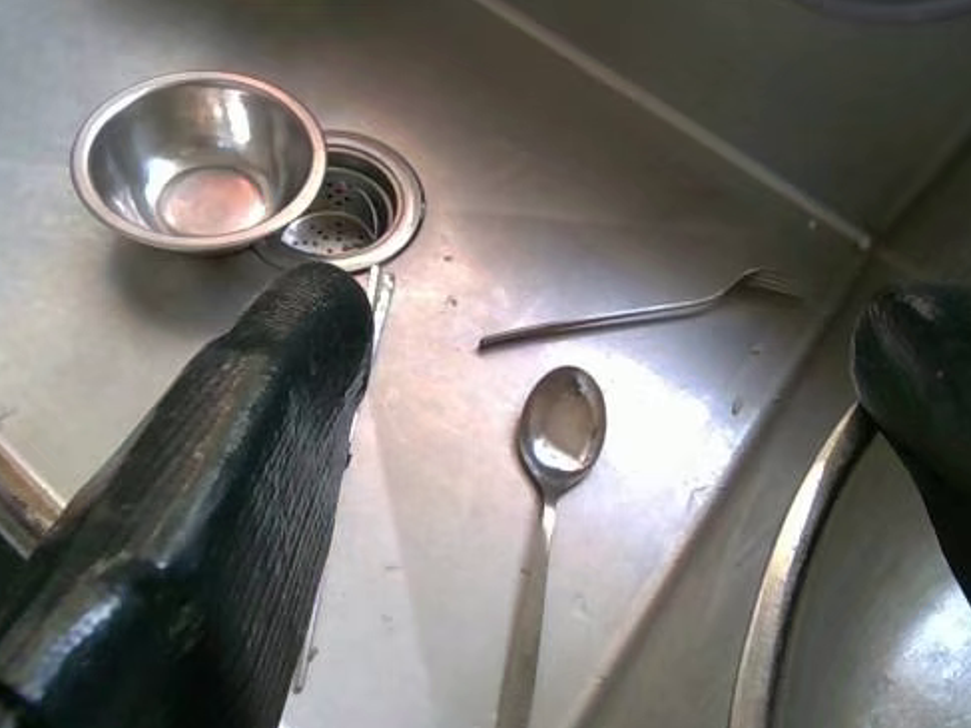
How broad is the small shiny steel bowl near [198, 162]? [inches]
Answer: 4.8 in wide.
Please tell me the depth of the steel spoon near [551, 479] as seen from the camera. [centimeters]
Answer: That's 37.3 cm.
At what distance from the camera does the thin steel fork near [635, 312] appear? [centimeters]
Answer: It's roughly 43.6 cm from the lens.
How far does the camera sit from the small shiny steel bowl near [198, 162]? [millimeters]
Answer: Roughly 439 mm from the viewpoint.
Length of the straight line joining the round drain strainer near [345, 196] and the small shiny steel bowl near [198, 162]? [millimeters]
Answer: approx 82 mm
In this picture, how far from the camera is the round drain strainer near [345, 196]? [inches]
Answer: The depth is 18.2 in.
